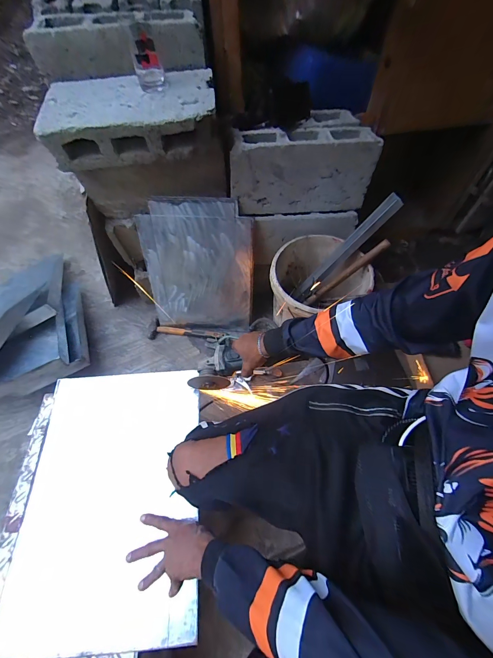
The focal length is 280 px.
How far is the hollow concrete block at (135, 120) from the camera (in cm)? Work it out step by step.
Edge pixels: (33, 130), (215, 113)
True span ≈ 44.3 cm
Span in the image = √((215 - 33)² + (130 - 113)²) = 183 px
Depth = focal length · true span / span in the image = 280 · 44.3 / 183 = 67.8 cm
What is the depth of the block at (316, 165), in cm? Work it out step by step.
Edge pixels: (230, 163), (379, 158)
True span ≈ 42.8 cm
Span in the image = √((379 - 230)² + (163 - 158)²) = 149 px
Depth = focal length · true span / span in the image = 280 · 42.8 / 149 = 80.4 cm
